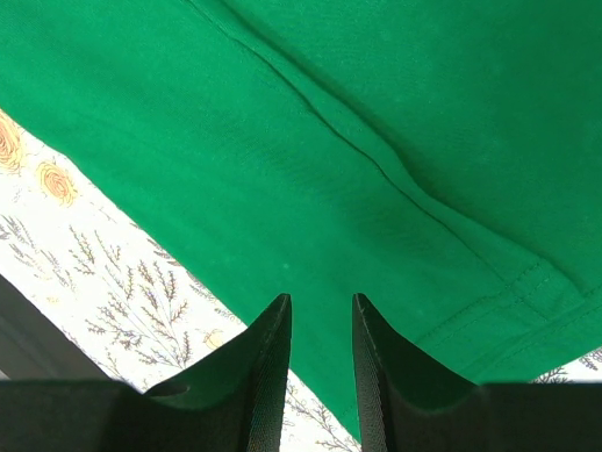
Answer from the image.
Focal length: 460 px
[request] is the stitched hem seen at (558, 303) behind the surface at (98, 8) depth-wise
Reply YES or NO.
[reply] NO
[request] How far does the surface at (63, 242) lie from the point of view of this shot, in centimeters? Use a full sentence.
[reply] Along the camera's viewing axis, the surface at (63, 242) is 27.3 cm out.
[request] Not the pixel distance, the real one: how far is the stitched hem seen at (558, 303) from the surface at (92, 98), in centimeters? Use a full sentence.
[reply] The estimated distance from the surface at (92, 98) to the stitched hem seen at (558, 303) is 20.7 cm.
[request] If I'm looking through this camera, how far away is the surface at (435, 380), in centimeters? Use a full sentence.
[reply] The distance from the camera to the surface at (435, 380) comes out to 7.7 cm.
[request] Estimate the distance between the camera and the surface at (92, 98). [centimeters] Use a full sentence.
[reply] Seen from the camera, the surface at (92, 98) lies at a depth of 20.8 cm.
[request] Where along the depth axis is the surface at (184, 188), counting from the camera, in centimeters? Use a full sentence.
[reply] The surface at (184, 188) has a depth from the camera of 20.7 cm.
